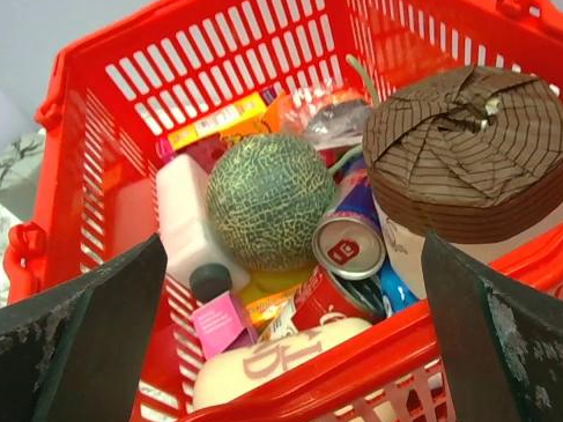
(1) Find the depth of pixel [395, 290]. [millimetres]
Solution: about 301 millimetres
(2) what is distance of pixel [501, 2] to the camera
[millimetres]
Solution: about 252 millimetres
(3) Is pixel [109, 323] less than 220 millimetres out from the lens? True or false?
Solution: true
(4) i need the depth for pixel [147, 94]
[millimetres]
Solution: about 498 millimetres
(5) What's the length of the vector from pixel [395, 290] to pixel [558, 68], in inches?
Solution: about 6.5 inches
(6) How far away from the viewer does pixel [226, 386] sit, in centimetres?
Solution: about 27.4 centimetres
